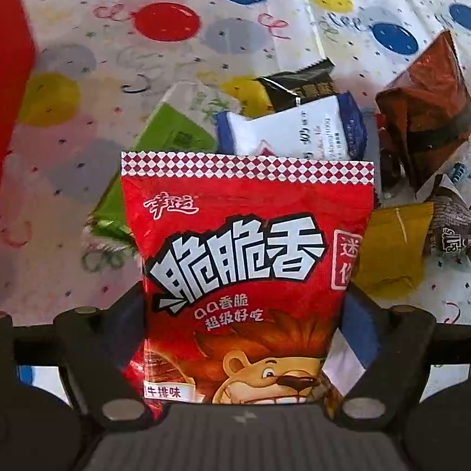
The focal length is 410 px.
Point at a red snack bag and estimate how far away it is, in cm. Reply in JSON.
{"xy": [247, 247], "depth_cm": 11.7}
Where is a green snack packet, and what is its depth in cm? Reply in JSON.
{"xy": [180, 121], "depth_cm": 21.8}
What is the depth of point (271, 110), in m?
0.251
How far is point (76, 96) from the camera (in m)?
0.235
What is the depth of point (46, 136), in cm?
22.1
